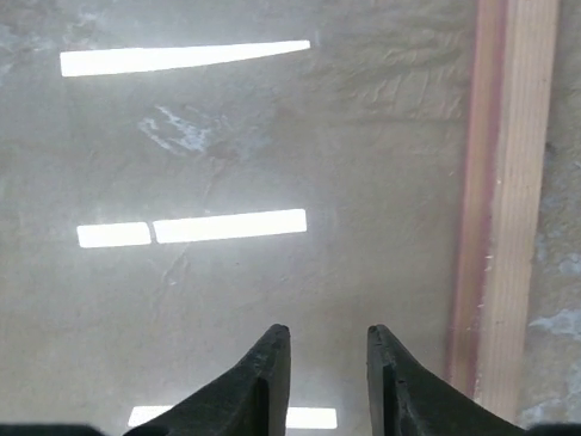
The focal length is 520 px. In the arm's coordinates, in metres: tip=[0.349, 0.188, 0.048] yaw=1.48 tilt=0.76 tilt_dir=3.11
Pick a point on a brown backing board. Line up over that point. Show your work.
Brown backing board: at (483, 276)
Where the gripper would land: (335, 310)
Gap right in the picture ≈ 0.052 m
Gap up in the picture ≈ 0.013 m
Picture right, in the arm's axes = (cos(yaw), sin(yaw)) = (cos(1.48), sin(1.48)) = (0.091, 0.996)
Picture up, in the arm's axes = (-sin(yaw), cos(yaw)) = (-0.996, 0.091)
Move = gap right × picture right + gap up × picture up = 0.052 × (0.091, 0.996) + 0.013 × (-0.996, 0.091) = (-0.008, 0.053) m
Target = tip + move = (0.349, 0.188) + (-0.008, 0.053) = (0.341, 0.241) m
Distance to move = √((-0.008)² + 0.053²) = 0.054 m
Lined up before the move (within 0.02 m)? 0.054 ≥ 0.02, so no
